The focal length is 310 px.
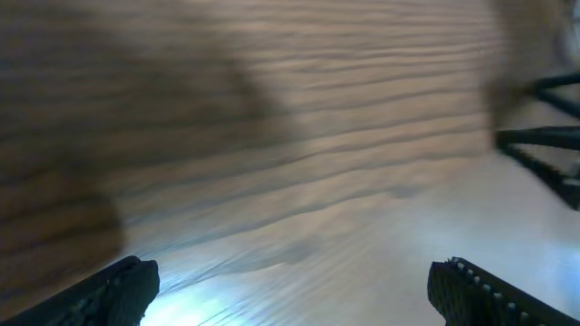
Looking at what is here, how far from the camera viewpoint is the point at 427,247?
0.690 ft

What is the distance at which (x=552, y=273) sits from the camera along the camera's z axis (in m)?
0.36

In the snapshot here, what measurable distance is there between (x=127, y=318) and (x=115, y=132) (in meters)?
0.06

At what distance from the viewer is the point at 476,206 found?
25.1cm

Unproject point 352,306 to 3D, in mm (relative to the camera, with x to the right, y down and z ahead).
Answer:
(35, 79, 169)

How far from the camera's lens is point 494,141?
271 mm

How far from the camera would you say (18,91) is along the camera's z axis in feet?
0.30

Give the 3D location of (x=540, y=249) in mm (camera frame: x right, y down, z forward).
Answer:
(279, 96, 337)

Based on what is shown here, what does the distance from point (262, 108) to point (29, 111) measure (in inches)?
3.15

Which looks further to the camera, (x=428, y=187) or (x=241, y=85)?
(x=428, y=187)

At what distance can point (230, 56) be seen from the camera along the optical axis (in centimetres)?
12.9

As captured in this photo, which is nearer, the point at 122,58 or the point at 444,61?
the point at 122,58

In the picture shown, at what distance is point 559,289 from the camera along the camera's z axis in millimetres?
377

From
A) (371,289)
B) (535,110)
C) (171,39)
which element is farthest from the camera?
(535,110)

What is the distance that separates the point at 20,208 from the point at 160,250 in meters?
0.04

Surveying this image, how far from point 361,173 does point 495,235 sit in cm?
18.5

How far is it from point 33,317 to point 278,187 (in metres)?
0.10

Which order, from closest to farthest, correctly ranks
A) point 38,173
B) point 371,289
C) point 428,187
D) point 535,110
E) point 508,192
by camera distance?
point 38,173
point 371,289
point 428,187
point 508,192
point 535,110

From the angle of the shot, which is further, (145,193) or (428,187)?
(428,187)

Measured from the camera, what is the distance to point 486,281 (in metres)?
0.08

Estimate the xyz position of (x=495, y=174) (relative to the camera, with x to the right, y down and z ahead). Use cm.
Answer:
(18.4, 1.0, 27.3)

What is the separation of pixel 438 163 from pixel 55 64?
0.22m

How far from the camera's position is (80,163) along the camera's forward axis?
100 mm
